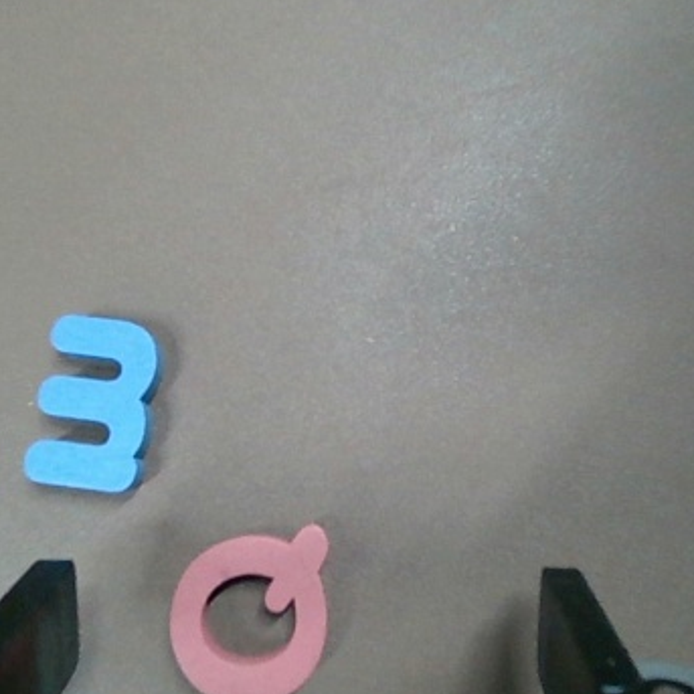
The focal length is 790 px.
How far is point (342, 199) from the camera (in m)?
0.187
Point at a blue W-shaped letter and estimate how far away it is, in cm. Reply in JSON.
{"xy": [106, 468], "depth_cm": 16.4}
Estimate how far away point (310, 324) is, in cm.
17.9
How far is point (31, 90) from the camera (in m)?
0.192
